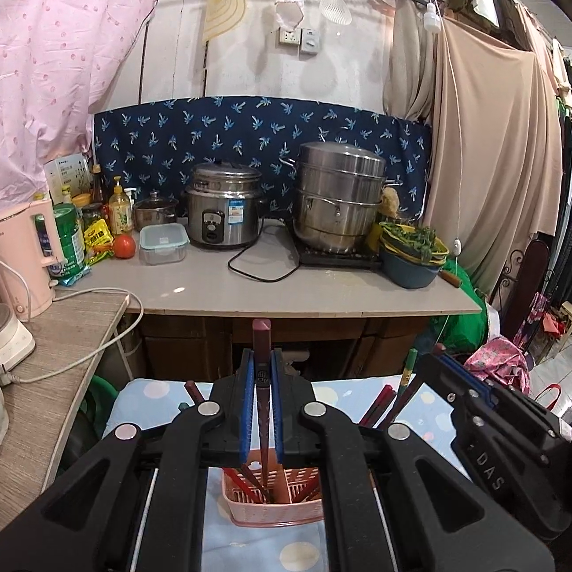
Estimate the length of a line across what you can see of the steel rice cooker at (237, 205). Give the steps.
Real size: about 25.6 cm
Edge pixels: (187, 205), (265, 205)
Size in the image = 265 - 187 = 78 px
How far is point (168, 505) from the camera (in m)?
0.04
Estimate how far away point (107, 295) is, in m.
0.56
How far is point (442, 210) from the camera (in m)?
0.95
